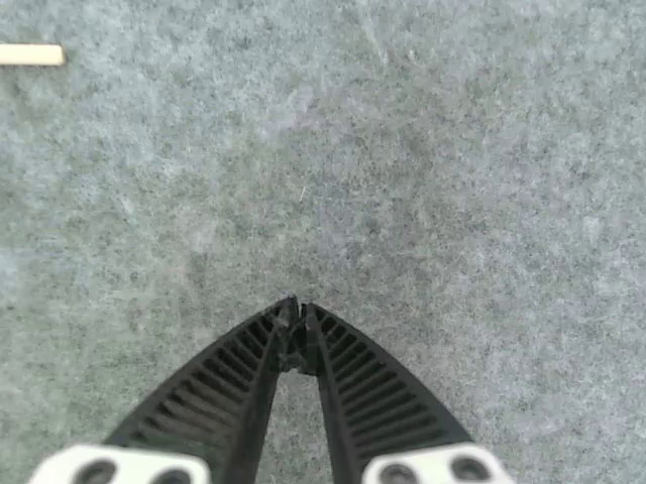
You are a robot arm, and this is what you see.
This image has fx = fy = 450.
How much extra depth does the spot at pixel column 550, row 275 have over the spot at pixel column 292, row 402?
about 0.028 metres

Let me know whether the spot at pixel column 180, row 123 is farther from the camera than 0.2 metres.
no

depth of the spot at pixel column 259, row 122
about 0.155 metres

What is the distance between the camera and the spot at pixel column 297, row 388?
about 0.146 metres

What's the z-distance of the spot at pixel column 51, row 252 from the camera?
about 0.136 metres

From this vantage point, how far off is the spot at pixel column 50, row 132?
about 0.140 metres

What is the direct line distance between the spot at pixel column 550, row 275 and the spot at pixel column 180, row 123?
about 0.145 metres

